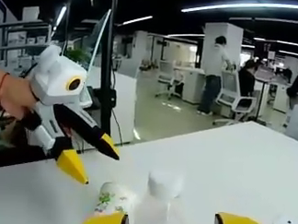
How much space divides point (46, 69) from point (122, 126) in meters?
1.915

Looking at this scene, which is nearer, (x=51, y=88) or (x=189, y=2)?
(x=51, y=88)

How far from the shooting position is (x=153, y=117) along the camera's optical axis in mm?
3325

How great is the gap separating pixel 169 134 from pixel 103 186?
238.1 cm

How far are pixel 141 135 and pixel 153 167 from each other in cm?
208.3

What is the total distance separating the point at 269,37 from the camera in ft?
14.622

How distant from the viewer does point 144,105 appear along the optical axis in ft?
13.205

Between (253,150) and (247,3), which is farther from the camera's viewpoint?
(247,3)

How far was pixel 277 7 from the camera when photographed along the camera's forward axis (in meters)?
3.350

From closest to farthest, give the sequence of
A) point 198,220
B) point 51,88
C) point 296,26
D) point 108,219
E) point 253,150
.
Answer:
point 108,219 < point 51,88 < point 198,220 < point 253,150 < point 296,26

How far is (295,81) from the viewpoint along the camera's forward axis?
1950 millimetres

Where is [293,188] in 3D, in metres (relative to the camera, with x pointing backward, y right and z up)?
(-0.391, 0.389, -0.203)

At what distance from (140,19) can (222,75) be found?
10.521ft

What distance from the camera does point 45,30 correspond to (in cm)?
417.9

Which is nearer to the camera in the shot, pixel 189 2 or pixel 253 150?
pixel 253 150

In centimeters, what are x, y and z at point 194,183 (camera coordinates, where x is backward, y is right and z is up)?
(-43.0, 10.7, -17.0)

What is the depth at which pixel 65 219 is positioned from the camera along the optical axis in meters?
0.295

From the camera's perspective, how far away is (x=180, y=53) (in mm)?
5130

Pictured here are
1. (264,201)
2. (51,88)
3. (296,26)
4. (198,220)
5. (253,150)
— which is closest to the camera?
(51,88)

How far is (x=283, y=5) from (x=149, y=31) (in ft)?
11.696

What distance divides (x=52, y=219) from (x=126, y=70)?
8.844ft

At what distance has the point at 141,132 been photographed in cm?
267.6

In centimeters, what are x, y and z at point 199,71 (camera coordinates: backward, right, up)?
(-406.4, 107.3, 89.2)
